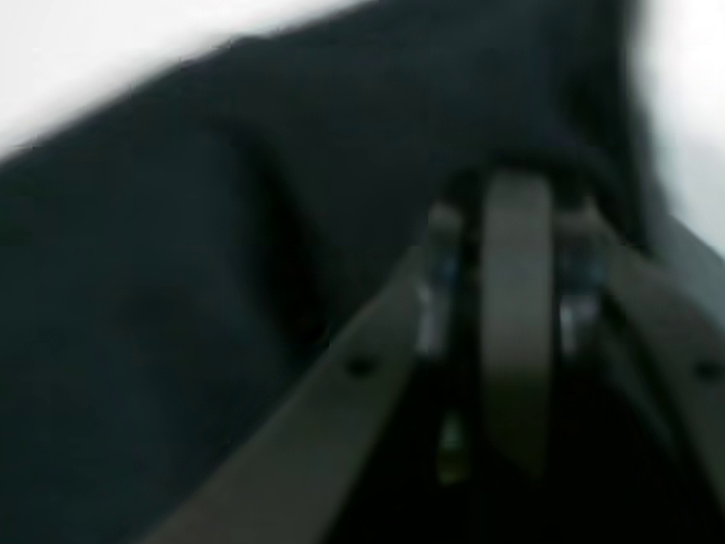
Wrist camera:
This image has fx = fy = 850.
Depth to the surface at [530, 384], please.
Around 3.6 in.
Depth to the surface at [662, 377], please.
Around 3.1 in.
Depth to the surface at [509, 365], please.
Around 3.6 in.
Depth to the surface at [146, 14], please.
Around 6.9 in.
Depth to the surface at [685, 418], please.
Around 2.8 in.
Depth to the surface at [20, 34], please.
Around 7.4 in.
